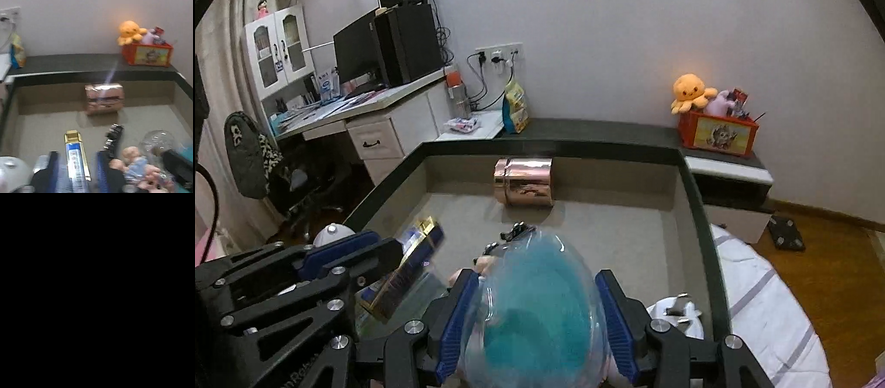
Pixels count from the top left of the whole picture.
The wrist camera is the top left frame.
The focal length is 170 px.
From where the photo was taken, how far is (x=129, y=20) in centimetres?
113.1

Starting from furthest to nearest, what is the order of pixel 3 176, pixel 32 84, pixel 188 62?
pixel 188 62 > pixel 32 84 > pixel 3 176

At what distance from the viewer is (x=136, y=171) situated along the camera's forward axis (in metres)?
0.14

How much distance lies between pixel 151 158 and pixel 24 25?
115.9 cm

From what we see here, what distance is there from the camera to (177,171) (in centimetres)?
9.7

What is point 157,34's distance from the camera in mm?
1169

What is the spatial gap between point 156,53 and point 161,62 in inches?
3.64

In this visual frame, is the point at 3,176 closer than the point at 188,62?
Yes

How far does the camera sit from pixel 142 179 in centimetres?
13.3

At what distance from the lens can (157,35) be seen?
1.06 meters

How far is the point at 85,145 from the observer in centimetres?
20.6

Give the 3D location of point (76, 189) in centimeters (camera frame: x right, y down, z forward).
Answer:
(-1.3, 6.7, 11.0)

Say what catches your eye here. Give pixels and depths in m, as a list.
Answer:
- blue-and-gold box (78,174): 0.121 m

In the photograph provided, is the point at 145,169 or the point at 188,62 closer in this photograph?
the point at 145,169

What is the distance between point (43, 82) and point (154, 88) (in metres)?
0.18

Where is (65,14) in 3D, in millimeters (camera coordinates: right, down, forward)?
(-189, -544, 1042)

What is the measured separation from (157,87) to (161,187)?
186mm

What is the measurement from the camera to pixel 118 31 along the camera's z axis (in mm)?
1166
